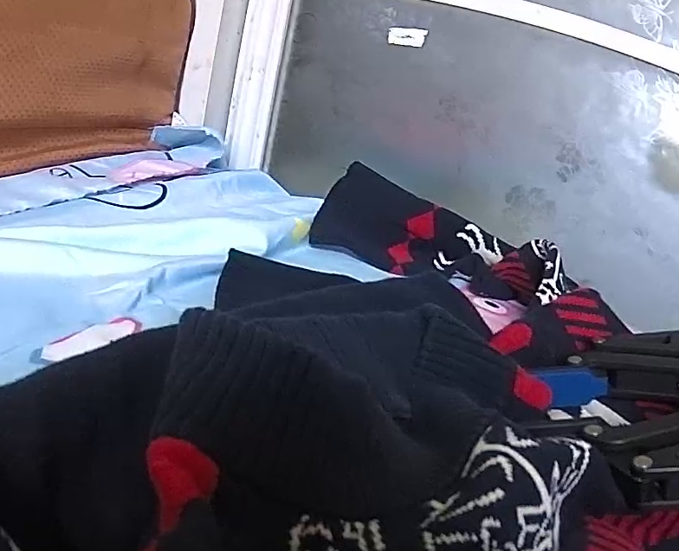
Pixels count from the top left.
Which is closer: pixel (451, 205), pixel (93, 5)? pixel (93, 5)
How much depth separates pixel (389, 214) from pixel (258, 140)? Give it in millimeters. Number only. 256
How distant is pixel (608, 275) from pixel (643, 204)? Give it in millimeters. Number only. 83
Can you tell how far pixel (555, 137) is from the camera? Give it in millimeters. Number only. 617
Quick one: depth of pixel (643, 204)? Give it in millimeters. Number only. 596
